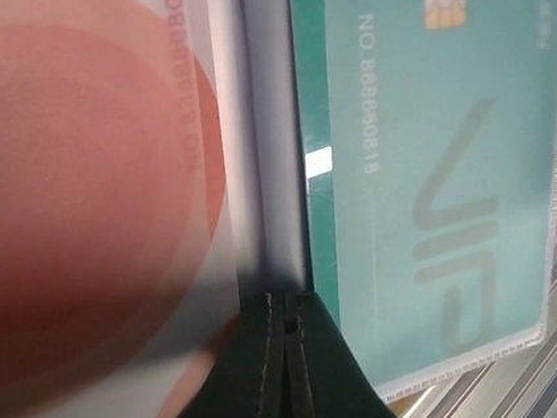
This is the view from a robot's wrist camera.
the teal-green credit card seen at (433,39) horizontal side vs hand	Right.
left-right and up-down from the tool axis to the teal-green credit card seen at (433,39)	Right by 25 mm / up by 49 mm.
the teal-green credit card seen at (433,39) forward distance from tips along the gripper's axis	15 mm.
